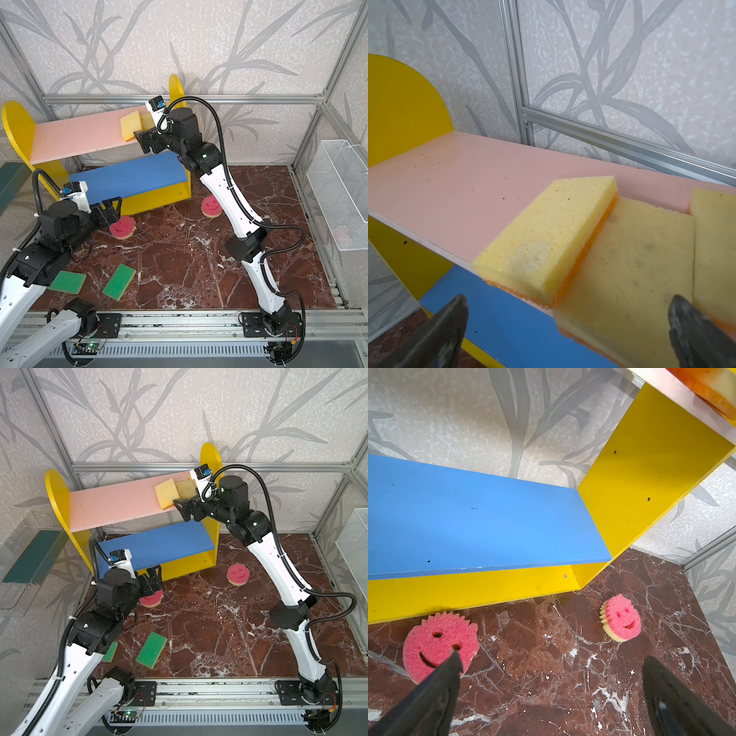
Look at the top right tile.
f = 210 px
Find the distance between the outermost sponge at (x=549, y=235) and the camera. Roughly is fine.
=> approx. 15 centimetres
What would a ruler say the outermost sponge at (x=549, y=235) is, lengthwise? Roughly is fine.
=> approx. 12 centimetres
